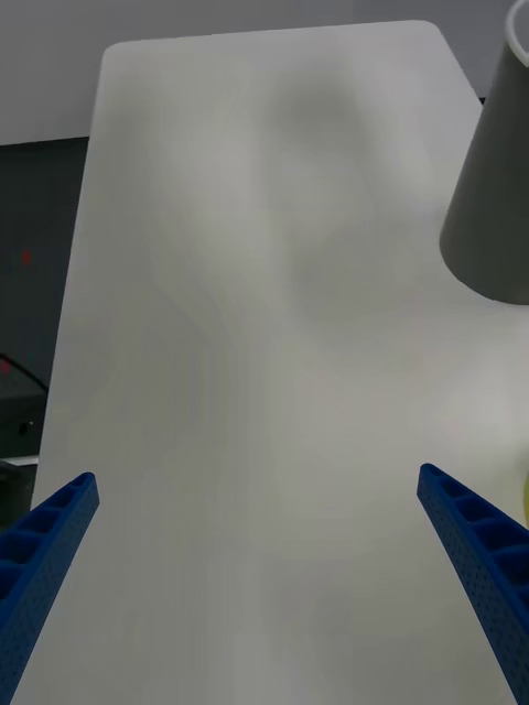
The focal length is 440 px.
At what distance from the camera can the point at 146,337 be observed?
18.28 inches

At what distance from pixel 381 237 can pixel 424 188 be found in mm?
111

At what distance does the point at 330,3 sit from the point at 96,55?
32.68 inches

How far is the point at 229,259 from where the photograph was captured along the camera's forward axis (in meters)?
0.520

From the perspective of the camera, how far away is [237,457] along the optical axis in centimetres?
40.2

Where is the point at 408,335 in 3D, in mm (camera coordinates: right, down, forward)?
(160, -22, 466)

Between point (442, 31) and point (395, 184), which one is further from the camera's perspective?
point (442, 31)

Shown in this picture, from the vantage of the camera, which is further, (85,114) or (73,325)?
(85,114)

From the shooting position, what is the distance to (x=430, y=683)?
0.318 m

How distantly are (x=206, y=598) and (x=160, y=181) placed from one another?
504 millimetres

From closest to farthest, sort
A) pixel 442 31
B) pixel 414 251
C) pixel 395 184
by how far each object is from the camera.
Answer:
pixel 414 251, pixel 395 184, pixel 442 31

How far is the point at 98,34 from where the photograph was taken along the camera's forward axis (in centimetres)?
144.8

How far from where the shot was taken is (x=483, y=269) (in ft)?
1.521

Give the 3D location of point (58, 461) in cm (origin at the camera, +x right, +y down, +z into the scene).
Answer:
(-18.5, 9.7, 39.6)

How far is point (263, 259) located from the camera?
1.706ft

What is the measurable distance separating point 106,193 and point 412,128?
0.453 meters

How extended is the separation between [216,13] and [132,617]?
5.742 feet

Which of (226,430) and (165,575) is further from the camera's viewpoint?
(226,430)

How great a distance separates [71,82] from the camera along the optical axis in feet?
5.146

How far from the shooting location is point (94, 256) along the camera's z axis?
51.8cm

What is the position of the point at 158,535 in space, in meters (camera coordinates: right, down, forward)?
(-0.087, 0.154, 0.367)

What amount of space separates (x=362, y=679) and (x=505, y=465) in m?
0.220

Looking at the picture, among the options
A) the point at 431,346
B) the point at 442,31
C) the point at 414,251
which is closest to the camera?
the point at 431,346
